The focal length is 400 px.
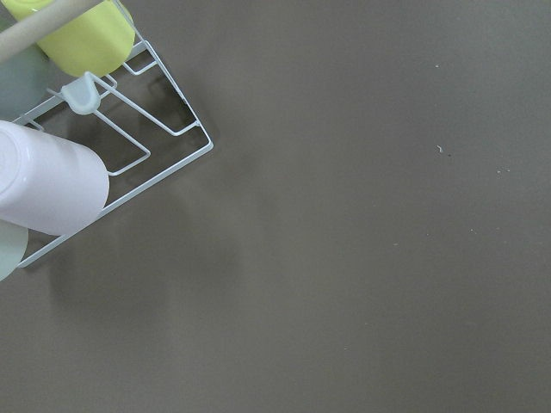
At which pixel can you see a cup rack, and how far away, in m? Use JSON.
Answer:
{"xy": [82, 95], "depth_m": 0.243}

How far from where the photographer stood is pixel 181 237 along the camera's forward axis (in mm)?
389

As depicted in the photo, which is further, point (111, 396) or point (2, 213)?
point (111, 396)

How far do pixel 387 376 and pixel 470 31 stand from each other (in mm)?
351

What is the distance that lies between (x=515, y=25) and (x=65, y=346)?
1.797 ft

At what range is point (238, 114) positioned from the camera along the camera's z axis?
40.3 cm

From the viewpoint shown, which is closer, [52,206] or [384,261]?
[52,206]

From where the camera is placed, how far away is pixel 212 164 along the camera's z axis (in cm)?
39.7

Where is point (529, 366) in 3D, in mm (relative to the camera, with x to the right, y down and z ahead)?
(233, 145, 366)

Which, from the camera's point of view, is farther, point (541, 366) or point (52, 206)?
point (541, 366)

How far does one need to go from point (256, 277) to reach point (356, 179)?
0.136 metres

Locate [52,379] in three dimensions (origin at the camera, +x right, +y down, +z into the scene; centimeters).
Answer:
(-21.0, 16.1, 37.5)

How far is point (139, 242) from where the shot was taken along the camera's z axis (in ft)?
1.278

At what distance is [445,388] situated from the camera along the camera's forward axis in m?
0.366

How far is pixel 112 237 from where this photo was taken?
1.282 feet

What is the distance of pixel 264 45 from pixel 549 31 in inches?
11.47

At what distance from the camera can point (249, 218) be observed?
39.0 centimetres

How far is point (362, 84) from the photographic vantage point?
0.404 m
